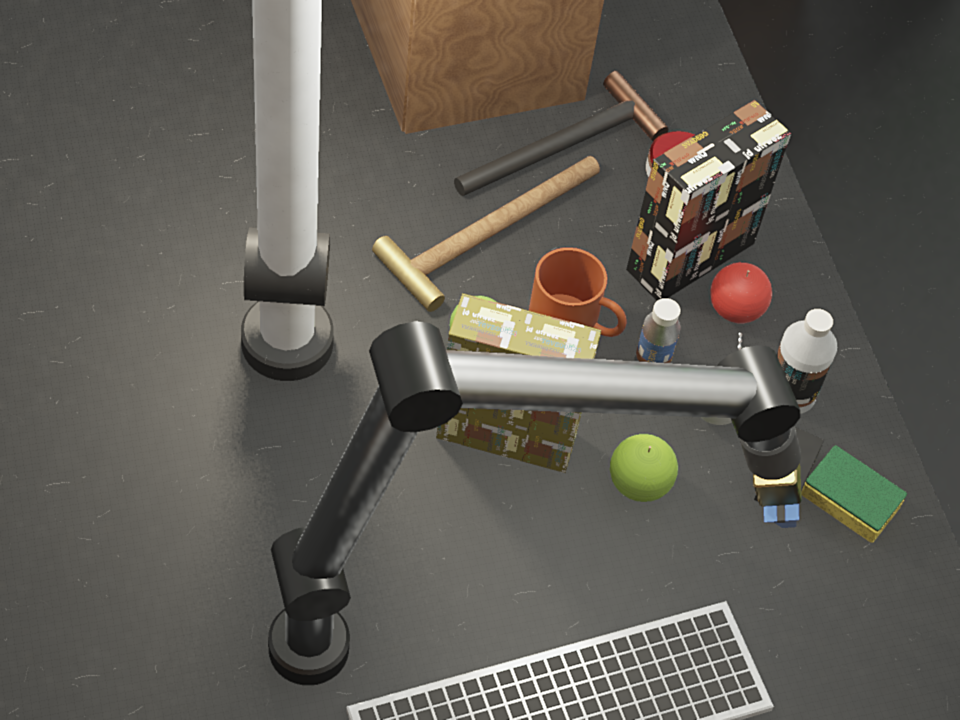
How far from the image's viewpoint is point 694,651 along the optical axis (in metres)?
2.028

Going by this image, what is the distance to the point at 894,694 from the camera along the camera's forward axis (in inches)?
80.22

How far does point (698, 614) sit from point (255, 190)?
0.773 m

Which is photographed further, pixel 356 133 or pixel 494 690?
pixel 356 133

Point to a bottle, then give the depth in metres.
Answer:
(808, 356), 2.144 metres

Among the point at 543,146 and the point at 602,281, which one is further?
the point at 543,146

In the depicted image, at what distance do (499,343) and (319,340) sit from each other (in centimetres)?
28.5

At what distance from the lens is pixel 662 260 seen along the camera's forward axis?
2252 mm

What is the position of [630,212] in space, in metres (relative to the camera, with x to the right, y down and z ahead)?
(0.191, -0.187, 2.386)

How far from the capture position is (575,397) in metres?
1.691

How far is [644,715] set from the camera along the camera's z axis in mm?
1981

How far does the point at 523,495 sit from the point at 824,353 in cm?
37.9

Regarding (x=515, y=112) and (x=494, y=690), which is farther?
(x=515, y=112)

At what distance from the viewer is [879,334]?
11.375 ft

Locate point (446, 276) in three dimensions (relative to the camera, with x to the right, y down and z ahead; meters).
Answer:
(-0.041, -0.102, 2.304)

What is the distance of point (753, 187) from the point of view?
7.353ft

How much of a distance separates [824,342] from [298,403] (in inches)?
23.89

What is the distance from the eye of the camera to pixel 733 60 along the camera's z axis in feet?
8.369
